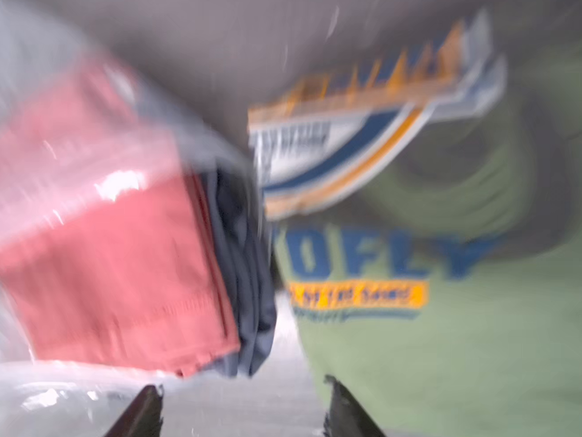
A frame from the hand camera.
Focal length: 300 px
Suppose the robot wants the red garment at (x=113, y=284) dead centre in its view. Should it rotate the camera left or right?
Left
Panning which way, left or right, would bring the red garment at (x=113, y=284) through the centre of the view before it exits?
Left
